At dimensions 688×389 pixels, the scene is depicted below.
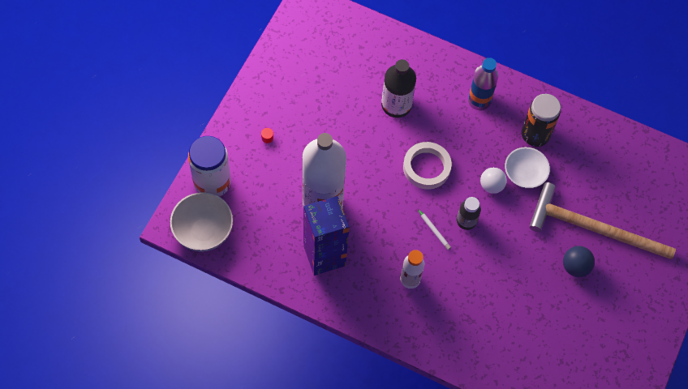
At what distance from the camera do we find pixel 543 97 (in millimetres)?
2534

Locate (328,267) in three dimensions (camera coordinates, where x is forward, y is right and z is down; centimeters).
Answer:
(247.9, -3.3, 15.5)

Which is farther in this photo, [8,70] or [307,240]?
[8,70]

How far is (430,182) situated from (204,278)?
1123mm

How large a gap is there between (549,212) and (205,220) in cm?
74.5

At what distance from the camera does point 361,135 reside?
8.648ft

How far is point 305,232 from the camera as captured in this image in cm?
241.6

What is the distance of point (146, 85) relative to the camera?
12.252ft

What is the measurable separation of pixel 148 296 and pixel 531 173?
1343 millimetres

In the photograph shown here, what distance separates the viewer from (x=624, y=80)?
3.79 m

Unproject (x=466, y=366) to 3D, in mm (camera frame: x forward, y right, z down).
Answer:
(2423, 252, 355)

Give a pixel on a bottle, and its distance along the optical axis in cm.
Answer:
[412,269], 239.8 cm

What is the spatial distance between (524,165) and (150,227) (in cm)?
83.3

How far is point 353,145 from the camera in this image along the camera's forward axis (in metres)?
2.62

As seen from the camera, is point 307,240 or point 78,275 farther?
point 78,275

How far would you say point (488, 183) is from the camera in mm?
2544

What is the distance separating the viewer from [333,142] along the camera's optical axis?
7.625ft

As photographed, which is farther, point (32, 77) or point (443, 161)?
point (32, 77)

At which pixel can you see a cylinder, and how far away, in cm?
(267, 135), 260.2 cm
